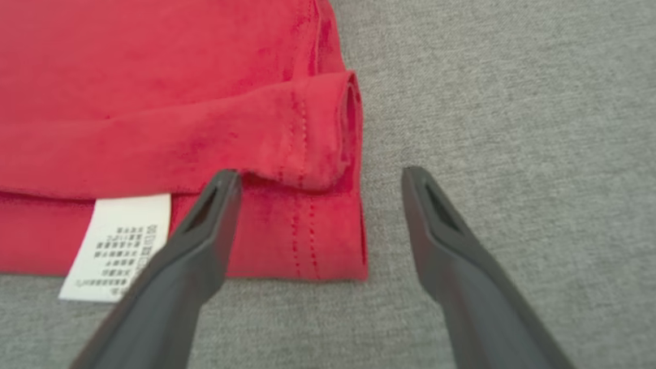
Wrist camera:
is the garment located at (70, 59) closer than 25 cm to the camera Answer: Yes.
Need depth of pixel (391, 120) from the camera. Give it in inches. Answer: Approx. 5.3 in.
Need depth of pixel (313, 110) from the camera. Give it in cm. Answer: Approx. 11.4 cm.
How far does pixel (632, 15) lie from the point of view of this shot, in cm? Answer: Approx. 14.2 cm.
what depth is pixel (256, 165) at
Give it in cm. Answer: Approx. 11.5 cm.
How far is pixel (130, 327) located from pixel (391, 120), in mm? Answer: Approx. 98 mm.
